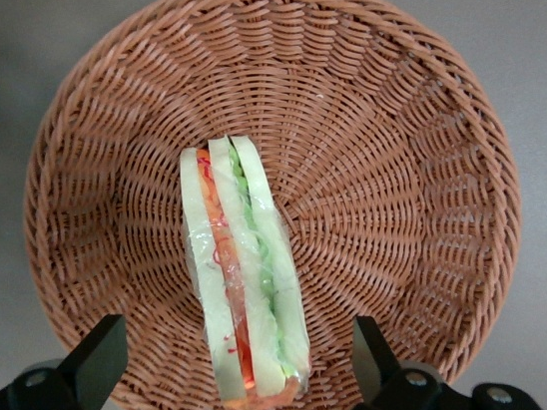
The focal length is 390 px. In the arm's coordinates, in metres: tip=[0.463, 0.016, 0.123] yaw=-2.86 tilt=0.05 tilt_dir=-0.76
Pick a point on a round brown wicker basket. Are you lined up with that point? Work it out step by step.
Round brown wicker basket: pixel (378, 154)
Going straight down, the gripper lands at: (245, 307)
Error right in the image ≈ 0.083 m
Error up in the image ≈ 0.070 m
Image right, in the arm's axes = (cos(yaw), sin(yaw)) = (cos(-2.86), sin(-2.86)) = (-0.961, -0.278)
Image up, in the arm's axes = (-sin(yaw), cos(yaw)) = (0.278, -0.961)
Move = error right · image right + error up · image up = 0.083 · (-0.961, -0.278) + 0.070 · (0.278, -0.961) = (-0.060, -0.090) m
Goal = tip + move = (0.463, 0.016) + (-0.060, -0.090) = (0.403, -0.074) m
Distance to move = √((-0.060)² + (-0.090)²) = 0.108 m
Lined up (within 0.02 m)? 0.108 ≥ 0.02, so no
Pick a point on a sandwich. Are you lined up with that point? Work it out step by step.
Sandwich: pixel (239, 253)
Going straight down, the gripper lands at: (245, 307)
Error right in the image ≈ -0.005 m
Error up in the image ≈ 0.020 m
Image right, in the arm's axes = (cos(yaw), sin(yaw)) = (cos(-2.86), sin(-2.86)) = (-0.961, -0.278)
Image up, in the arm's axes = (-sin(yaw), cos(yaw)) = (0.278, -0.961)
Move = error right · image right + error up · image up = -0.005 · (-0.961, -0.278) + 0.020 · (0.278, -0.961) = (0.010, -0.018) m
Goal = tip + move = (0.463, 0.016) + (0.010, -0.018) = (0.473, -0.002) m
Distance to move = √(0.010² + (-0.018)²) = 0.021 m
Lined up (within 0.02 m)? 0.021 ≥ 0.02, so no
